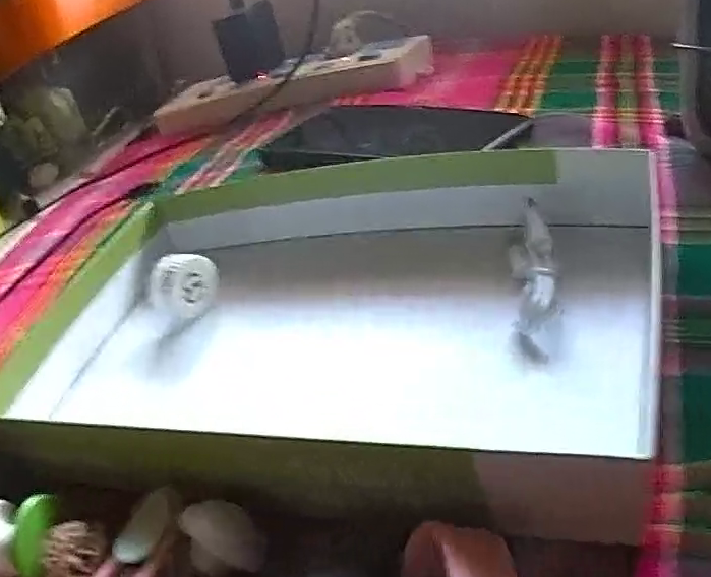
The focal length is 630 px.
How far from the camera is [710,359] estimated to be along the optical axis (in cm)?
17.2

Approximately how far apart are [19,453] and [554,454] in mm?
200

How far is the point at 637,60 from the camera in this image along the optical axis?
1.417ft

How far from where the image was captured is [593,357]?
18.4cm

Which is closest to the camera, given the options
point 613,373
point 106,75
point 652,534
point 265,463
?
point 652,534

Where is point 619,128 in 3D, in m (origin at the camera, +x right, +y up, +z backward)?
(0.139, 0.096, -0.323)

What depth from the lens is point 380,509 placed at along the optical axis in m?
0.151

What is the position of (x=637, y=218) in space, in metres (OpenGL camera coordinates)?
(0.109, 0.031, -0.231)

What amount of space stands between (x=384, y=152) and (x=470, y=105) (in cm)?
10.0

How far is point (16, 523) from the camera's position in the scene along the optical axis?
6.56 inches

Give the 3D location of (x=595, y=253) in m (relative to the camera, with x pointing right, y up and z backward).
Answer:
(0.089, 0.016, -0.227)

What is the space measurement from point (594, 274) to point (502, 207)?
0.171 ft

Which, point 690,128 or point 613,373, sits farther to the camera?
point 690,128

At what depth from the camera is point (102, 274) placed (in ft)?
0.949

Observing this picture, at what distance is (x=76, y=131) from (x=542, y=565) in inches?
25.86

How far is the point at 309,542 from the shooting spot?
0.463 feet

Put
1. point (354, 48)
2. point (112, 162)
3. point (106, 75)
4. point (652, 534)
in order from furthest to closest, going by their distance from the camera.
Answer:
point (106, 75), point (112, 162), point (354, 48), point (652, 534)

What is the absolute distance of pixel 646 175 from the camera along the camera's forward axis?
8.64 inches

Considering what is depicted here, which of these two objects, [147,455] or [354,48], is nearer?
[147,455]

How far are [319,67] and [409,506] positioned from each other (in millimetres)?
435

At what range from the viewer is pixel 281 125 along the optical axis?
0.480 m

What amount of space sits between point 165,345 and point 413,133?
0.179 meters
